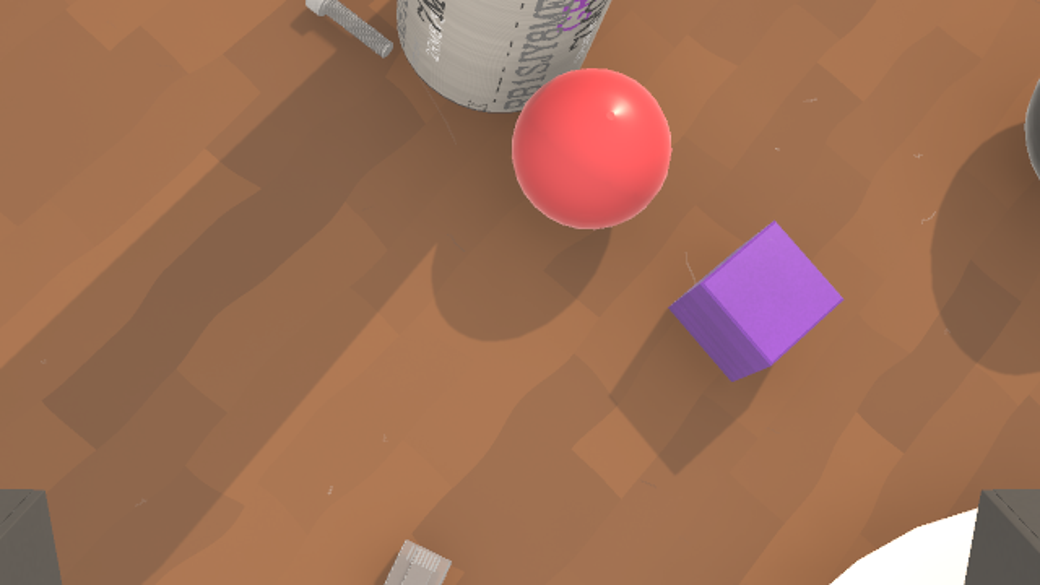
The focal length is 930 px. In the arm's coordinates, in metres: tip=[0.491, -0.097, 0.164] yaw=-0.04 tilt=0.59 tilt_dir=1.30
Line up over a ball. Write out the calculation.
Ball: at (592, 148)
Where the gripper would land: (438, 546)
Offset right in the image ≈ 0.031 m
Offset up in the image ≈ 0.088 m
Image right, in the arm's axes = (cos(yaw), sin(yaw)) = (cos(-0.04), sin(-0.04)) = (0.999, -0.040)
Image up, in the arm's axes = (-sin(yaw), cos(yaw)) = (0.040, 0.999)
Move = offset right * image right + offset up * image up = 0.031 * (0.999, -0.040) + 0.088 * (0.040, 0.999) = (0.034, 0.087) m
New position = tip + move = (0.491, -0.097) + (0.034, 0.087) = (0.525, -0.010) m
Distance to move = sqrt(0.034^2 + 0.087^2) = 0.093 m
Lined up to begin with (within 0.02 m)? 0.093 >= 0.02, so no
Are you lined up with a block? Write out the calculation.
Block: at (756, 304)
Where the gripper would land: (438, 546)
Offset right in the image ≈ 0.074 m
Offset up in the image ≈ 0.055 m
Image right, in the arm's axes = (cos(yaw), sin(yaw)) = (cos(-0.04), sin(-0.04)) = (0.999, -0.040)
Image up, in the arm's axes = (-sin(yaw), cos(yaw)) = (0.040, 0.999)
Move = offset right * image right + offset up * image up = 0.074 * (0.999, -0.040) + 0.055 * (0.040, 0.999) = (0.076, 0.052) m
New position = tip + move = (0.491, -0.097) + (0.076, 0.052) = (0.567, -0.045) m
Distance to move = sqrt(0.076^2 + 0.052^2) = 0.092 m
Lined up (within 0.02 m)? 0.092 >= 0.02, so no
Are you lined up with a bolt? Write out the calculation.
Bolt: at (351, 25)
Where the gripper would land: (438, 546)
Offset right in the image ≈ -0.025 m
Offset up in the image ≈ 0.133 m
Image right, in the arm's axes = (cos(yaw), sin(yaw)) = (cos(-0.04), sin(-0.04)) = (0.999, -0.040)
Image up, in the arm's axes = (-sin(yaw), cos(yaw)) = (0.040, 0.999)
Move = offset right * image right + offset up * image up = -0.025 * (0.999, -0.040) + 0.133 * (0.040, 0.999) = (-0.020, 0.134) m
New position = tip + move = (0.491, -0.097) + (-0.020, 0.134) = (0.471, 0.037) m
Distance to move = sqrt((-0.020)^2 + 0.134^2) = 0.135 m
Lined up (within 0.02 m)? 0.135 >= 0.02, so no
